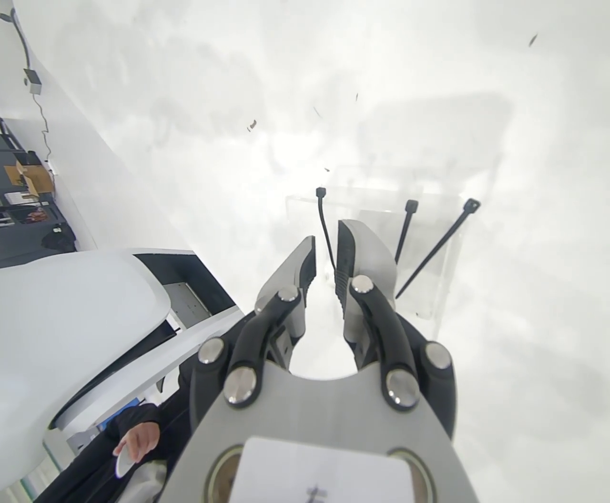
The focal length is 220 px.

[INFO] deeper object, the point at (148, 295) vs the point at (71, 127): the point at (71, 127)
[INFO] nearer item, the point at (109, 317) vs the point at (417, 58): the point at (417, 58)
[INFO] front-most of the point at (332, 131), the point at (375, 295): the point at (375, 295)
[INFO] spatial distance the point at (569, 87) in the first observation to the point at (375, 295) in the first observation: 115 millimetres
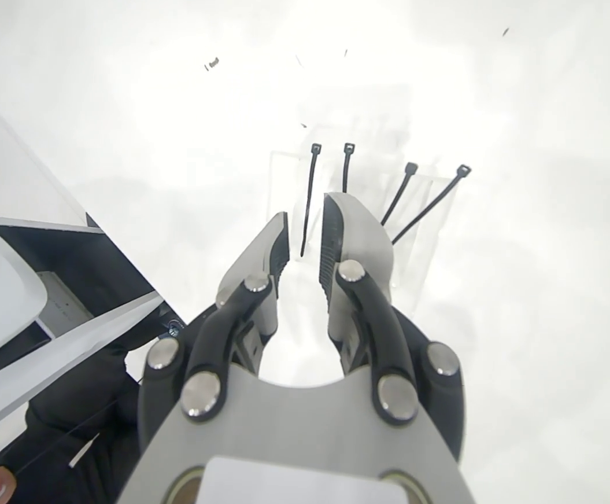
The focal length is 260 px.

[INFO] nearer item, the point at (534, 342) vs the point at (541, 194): the point at (541, 194)
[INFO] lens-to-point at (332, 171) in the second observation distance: 163 millimetres
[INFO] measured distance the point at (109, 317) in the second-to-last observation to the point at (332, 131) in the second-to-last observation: 364 millimetres
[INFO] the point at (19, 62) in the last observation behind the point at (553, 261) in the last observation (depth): 49 millimetres
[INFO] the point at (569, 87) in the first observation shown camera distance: 85 millimetres
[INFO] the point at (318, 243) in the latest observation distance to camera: 190 millimetres
